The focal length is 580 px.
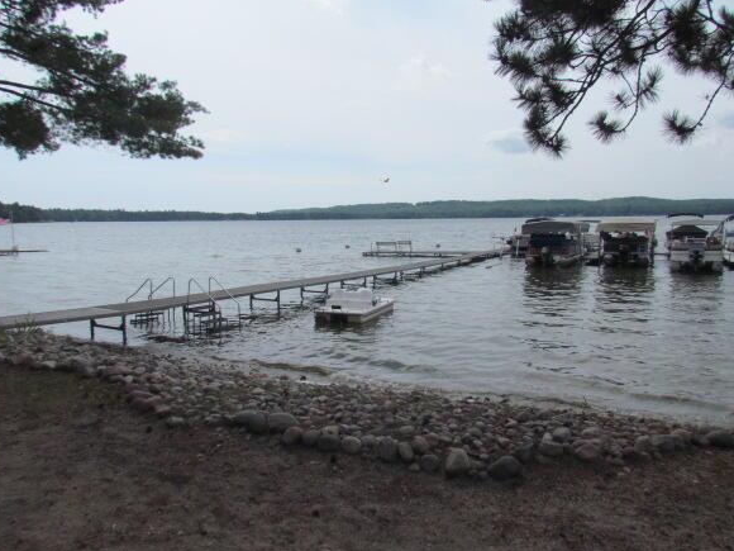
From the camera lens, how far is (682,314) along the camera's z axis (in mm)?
20216

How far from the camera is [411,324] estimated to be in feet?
61.0

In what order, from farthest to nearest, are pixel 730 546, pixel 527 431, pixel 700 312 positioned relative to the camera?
pixel 700 312
pixel 527 431
pixel 730 546

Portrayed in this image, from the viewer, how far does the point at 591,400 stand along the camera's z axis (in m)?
10.1

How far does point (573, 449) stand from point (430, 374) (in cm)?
718

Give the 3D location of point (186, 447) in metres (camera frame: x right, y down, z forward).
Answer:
(-1.57, 1.50, 5.08)

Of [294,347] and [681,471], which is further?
[294,347]

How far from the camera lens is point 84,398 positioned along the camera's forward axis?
6266mm

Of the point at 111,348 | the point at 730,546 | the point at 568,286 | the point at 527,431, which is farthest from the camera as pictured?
the point at 568,286

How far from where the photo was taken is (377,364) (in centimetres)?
1326

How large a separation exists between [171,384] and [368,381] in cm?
458

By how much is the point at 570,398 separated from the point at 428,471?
248 inches

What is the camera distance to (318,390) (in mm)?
8647

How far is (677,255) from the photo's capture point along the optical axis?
35525 mm

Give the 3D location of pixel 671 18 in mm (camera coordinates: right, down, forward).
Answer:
(2452, -2069, 4653)

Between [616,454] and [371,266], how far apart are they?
129ft

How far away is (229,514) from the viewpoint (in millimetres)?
3947

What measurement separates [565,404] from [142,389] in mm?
6594

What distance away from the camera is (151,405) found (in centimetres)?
593

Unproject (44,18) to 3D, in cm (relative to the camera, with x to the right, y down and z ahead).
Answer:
(-463, -369, 836)

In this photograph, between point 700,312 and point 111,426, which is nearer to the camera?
point 111,426

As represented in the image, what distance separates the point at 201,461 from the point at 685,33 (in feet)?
17.2

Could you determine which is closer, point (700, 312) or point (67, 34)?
point (67, 34)
